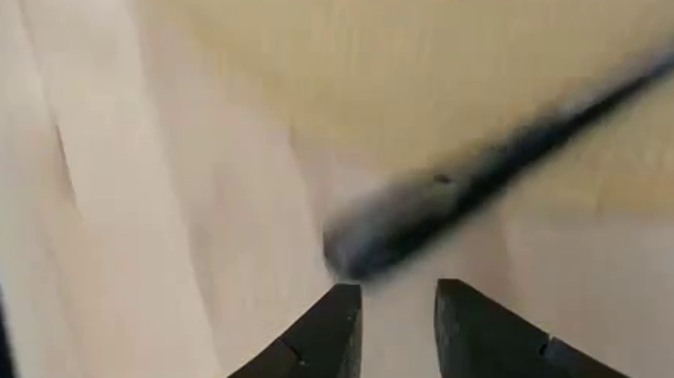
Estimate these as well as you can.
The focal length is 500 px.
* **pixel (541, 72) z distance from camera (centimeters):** 11.5
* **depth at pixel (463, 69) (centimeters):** 12.2
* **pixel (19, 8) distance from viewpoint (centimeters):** 20.2
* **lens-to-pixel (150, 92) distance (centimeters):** 17.0
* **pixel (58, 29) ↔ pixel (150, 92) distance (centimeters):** 5.4
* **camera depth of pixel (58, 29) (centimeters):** 19.1
